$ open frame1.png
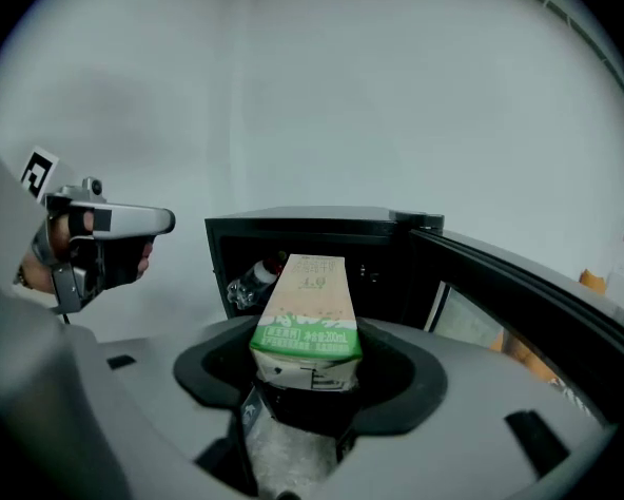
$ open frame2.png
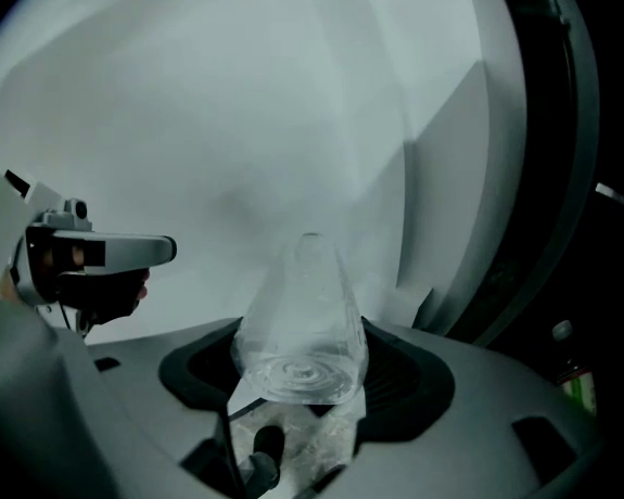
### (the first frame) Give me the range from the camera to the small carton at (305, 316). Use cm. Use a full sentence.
The range from the camera to the small carton at (305, 316) is 8.4 cm.

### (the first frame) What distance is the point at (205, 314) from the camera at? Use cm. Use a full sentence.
Seen from the camera, the point at (205, 314) lies at a depth of 62.4 cm.

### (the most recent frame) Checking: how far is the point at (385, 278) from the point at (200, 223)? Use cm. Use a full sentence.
The distance of the point at (385, 278) from the point at (200, 223) is about 58.6 cm.

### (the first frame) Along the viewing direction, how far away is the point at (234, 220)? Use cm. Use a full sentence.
The z-distance from the camera to the point at (234, 220) is 25.6 cm.

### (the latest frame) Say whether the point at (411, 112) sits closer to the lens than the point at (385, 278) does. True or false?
true

